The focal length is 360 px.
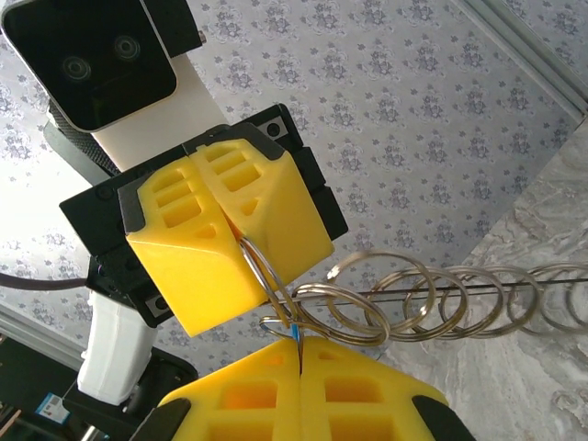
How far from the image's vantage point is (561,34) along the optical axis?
1.962 ft

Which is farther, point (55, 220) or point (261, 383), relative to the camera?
point (55, 220)

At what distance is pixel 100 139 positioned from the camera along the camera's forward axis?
0.141 metres

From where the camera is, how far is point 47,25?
0.111m

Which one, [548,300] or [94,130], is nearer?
[94,130]

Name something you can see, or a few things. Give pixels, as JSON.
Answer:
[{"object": "silver split ring", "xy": [264, 266]}, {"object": "keyring", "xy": [432, 296]}, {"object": "key", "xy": [295, 334]}]

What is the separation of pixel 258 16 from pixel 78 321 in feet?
2.328

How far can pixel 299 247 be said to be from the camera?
9.4cm

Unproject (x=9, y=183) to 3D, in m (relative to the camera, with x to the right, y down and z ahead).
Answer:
(-0.542, -0.071, 0.674)

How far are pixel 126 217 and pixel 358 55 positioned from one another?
0.653m

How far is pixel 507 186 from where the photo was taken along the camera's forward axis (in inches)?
29.14

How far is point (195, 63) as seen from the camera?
25.32 inches

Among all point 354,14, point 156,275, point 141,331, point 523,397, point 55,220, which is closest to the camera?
point 156,275

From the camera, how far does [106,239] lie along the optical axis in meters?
0.140

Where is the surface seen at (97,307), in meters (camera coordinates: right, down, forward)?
(-0.165, 0.072, 0.297)

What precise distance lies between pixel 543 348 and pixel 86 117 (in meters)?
0.567

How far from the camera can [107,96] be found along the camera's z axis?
0.421ft

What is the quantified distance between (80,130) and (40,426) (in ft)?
3.331
